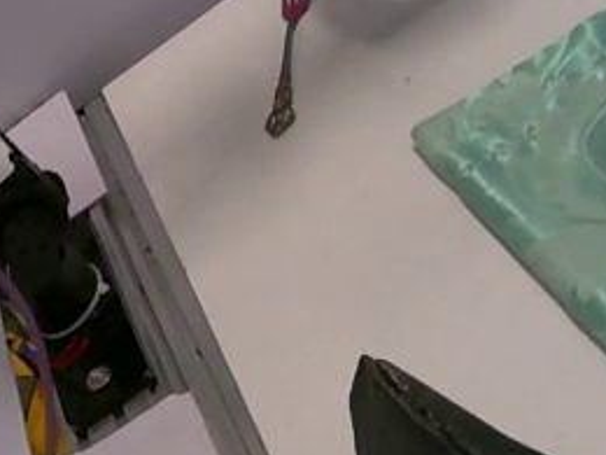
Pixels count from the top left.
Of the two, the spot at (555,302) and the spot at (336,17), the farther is the spot at (336,17).
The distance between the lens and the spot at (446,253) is fifty-seven centimetres.
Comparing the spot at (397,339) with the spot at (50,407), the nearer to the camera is the spot at (397,339).
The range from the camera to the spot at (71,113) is eighty-six centimetres.
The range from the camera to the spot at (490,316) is fifty-three centimetres.
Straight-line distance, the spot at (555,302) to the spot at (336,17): thirty-five centimetres.
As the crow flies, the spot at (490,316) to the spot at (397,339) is five centimetres.
